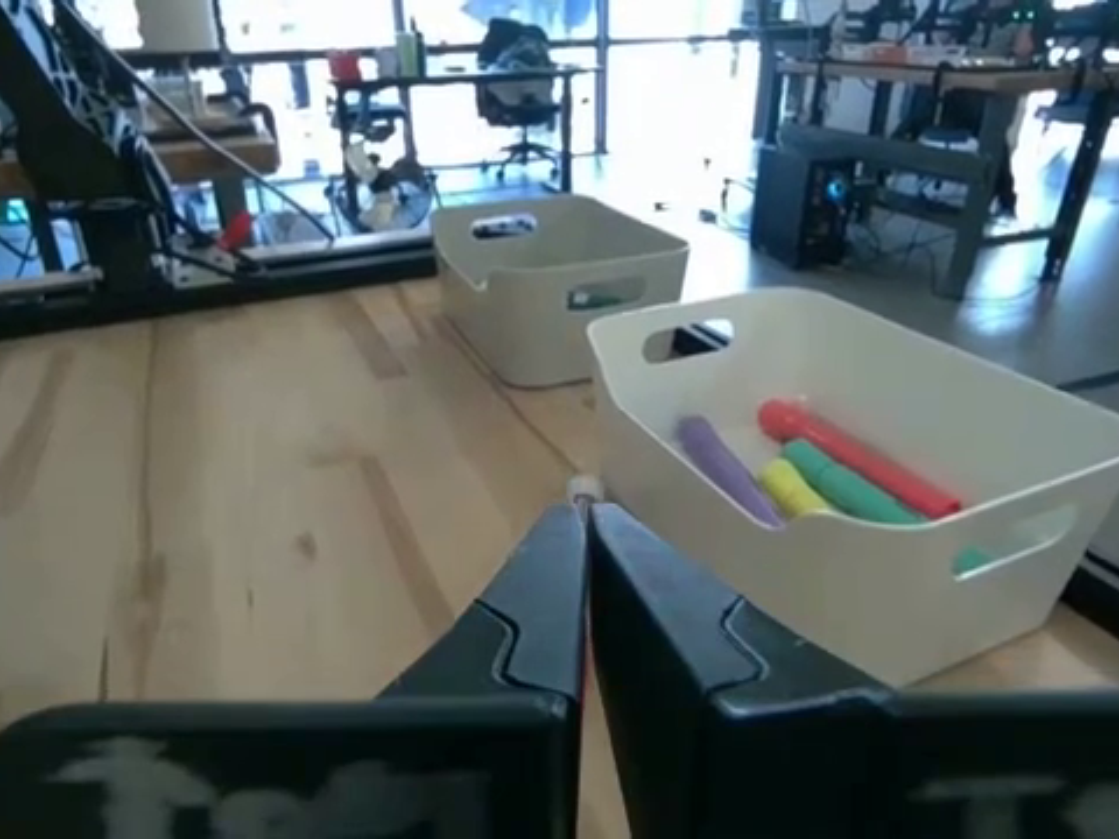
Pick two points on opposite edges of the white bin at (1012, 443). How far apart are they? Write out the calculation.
Actual size ≈ 19.6 cm
Edge pixels: (598, 383), (1068, 576)
Apparent size = √((1068 - 598)² + (576 - 383)²) = 508 px
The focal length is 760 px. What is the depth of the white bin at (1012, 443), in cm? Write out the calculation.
Distance from the camera = focal length × actual size / apparent size = 760 × 19.6 / 508 = 29.3 cm
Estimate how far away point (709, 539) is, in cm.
29.3
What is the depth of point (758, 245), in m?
3.632
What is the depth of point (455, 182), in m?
4.576
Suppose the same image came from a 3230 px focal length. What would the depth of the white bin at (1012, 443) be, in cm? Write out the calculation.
Distance from the camera = focal length × actual size / apparent size = 3230 × 19.6 / 508 = 124.6 cm
